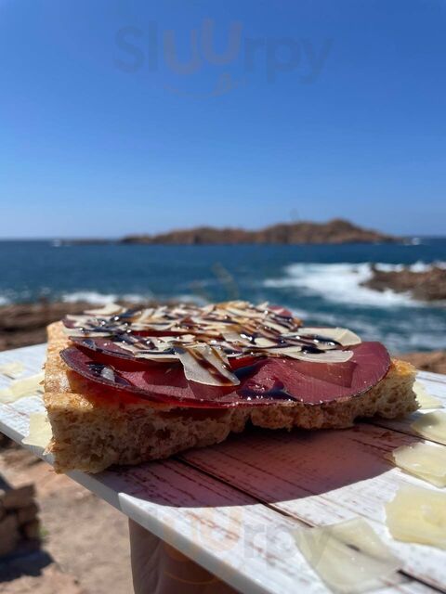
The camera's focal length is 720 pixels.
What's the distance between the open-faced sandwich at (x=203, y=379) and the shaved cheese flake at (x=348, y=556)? Approximately 4 inches.
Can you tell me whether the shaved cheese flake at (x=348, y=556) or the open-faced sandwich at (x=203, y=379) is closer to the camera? It's the shaved cheese flake.
